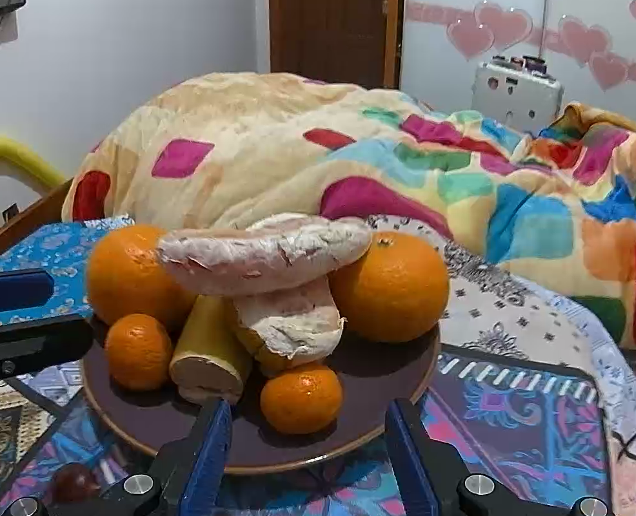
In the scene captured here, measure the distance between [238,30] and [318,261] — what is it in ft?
8.607

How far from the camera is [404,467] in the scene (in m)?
0.088

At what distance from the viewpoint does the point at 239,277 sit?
0.148m

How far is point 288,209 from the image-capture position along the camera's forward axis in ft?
1.497

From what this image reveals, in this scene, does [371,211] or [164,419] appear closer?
[164,419]

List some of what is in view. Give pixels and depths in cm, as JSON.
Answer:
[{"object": "patterned bedcover", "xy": [511, 420], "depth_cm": 17.0}]

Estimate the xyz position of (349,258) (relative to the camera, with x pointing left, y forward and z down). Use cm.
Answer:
(-1.3, 17.0, 0.0)

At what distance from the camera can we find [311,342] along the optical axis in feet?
0.486

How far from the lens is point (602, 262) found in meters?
0.390

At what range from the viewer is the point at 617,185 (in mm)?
531

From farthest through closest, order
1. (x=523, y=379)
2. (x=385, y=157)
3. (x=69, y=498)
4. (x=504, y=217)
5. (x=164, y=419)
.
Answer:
(x=385, y=157) > (x=504, y=217) > (x=523, y=379) > (x=164, y=419) > (x=69, y=498)

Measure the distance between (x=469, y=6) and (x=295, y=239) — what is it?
198.1 centimetres

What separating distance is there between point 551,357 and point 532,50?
1908 millimetres

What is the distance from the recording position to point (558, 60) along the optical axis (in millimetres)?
1479

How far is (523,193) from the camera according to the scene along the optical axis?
0.489 meters

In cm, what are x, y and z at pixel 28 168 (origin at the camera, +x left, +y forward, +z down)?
(98.2, 108.6, -34.7)

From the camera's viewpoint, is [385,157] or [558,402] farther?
[385,157]

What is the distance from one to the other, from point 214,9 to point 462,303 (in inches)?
93.34
